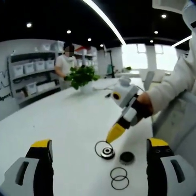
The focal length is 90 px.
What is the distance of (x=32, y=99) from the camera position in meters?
2.079

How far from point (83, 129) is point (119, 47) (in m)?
5.708

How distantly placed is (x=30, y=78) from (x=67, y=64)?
1.553 m

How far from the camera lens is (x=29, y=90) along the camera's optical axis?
5.709 ft

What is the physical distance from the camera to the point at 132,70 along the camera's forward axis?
15.588ft

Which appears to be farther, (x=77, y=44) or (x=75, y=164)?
(x=77, y=44)

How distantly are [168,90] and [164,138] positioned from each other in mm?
169

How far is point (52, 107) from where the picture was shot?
66.5cm

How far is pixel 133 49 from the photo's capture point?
4.425 meters

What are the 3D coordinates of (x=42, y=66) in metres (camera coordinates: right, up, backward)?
(-1.444, 0.849, -1.834)

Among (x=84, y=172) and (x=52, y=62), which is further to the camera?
(x=52, y=62)

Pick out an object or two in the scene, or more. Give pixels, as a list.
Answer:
- pinched ring (103,148)

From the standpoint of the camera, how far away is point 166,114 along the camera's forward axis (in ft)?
0.887

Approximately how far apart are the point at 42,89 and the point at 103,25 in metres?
3.575

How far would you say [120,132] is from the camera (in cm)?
18.0

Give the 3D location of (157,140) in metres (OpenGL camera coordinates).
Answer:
(0.078, -0.055, -0.085)

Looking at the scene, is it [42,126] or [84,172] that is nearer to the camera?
[84,172]

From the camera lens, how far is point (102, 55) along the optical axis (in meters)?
5.092
